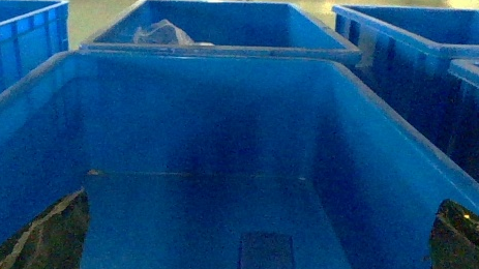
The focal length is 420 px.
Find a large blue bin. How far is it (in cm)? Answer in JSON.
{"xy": [283, 38], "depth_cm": 95.4}
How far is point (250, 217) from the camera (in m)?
0.46
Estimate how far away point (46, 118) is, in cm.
40.3
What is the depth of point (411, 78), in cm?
59.8
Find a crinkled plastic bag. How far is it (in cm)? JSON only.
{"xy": [162, 33], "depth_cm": 73.9}
